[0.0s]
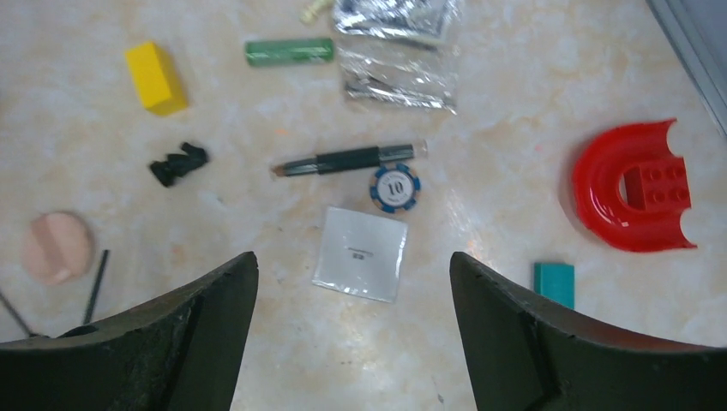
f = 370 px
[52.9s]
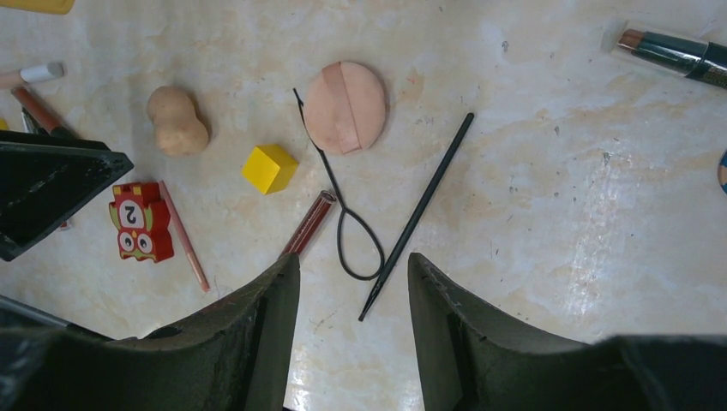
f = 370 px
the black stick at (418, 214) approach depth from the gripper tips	3 inches.
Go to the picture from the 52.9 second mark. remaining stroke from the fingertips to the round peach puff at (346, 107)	5 inches.
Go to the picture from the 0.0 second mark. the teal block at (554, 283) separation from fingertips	8 inches.
